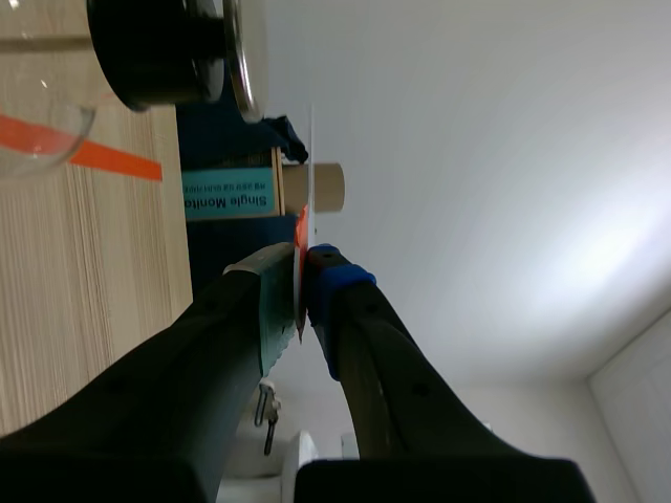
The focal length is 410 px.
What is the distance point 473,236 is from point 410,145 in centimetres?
45.5

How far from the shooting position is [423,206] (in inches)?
49.62

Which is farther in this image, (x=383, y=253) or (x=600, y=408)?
(x=600, y=408)

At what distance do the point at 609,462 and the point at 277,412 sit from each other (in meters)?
1.897

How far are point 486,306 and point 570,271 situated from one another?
35.2cm

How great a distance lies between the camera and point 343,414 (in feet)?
8.046

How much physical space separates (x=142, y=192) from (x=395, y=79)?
71.7cm

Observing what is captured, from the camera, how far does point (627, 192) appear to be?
4.083 feet

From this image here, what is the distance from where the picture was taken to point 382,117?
3.328ft

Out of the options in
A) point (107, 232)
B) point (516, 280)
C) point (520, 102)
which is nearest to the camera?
point (107, 232)

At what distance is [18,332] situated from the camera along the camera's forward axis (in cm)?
22.6

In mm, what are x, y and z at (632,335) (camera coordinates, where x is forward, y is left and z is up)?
(2016, -1447, -433)

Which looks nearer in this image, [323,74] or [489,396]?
[323,74]

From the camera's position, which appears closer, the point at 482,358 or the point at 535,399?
the point at 482,358

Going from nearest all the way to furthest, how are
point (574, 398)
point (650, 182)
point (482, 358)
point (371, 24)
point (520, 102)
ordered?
point (371, 24)
point (520, 102)
point (650, 182)
point (482, 358)
point (574, 398)

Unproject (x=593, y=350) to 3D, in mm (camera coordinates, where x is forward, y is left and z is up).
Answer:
(2119, -1315, -531)

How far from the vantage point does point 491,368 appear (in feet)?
7.337

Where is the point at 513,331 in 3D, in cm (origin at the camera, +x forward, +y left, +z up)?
(192.5, -80.6, -39.0)

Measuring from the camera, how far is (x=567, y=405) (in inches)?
94.39

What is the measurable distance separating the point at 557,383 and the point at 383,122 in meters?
2.181

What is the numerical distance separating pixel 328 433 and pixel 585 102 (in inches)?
83.97

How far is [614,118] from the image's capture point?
104.3 centimetres

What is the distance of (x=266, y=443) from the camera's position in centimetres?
230.3
